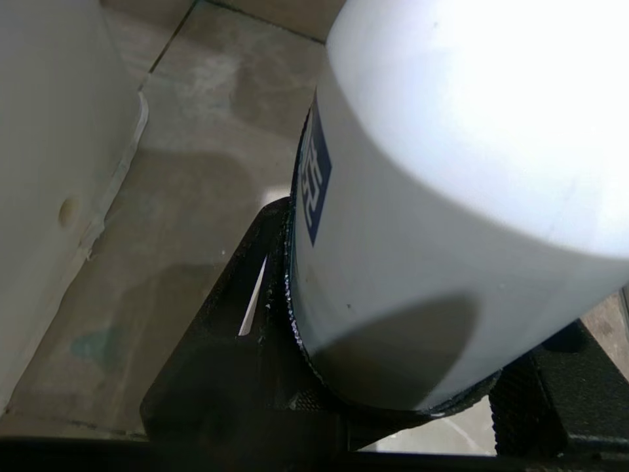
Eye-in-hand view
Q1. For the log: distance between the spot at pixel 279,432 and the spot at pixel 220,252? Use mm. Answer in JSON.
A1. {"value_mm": 223}

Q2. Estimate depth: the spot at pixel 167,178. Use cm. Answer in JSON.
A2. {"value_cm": 29.8}

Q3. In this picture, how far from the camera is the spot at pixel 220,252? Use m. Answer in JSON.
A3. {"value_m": 0.280}

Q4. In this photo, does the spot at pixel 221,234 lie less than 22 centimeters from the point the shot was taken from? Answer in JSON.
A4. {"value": false}

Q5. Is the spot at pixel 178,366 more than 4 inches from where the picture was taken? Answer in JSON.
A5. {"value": false}

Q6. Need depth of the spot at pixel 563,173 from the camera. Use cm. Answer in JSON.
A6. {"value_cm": 4.3}

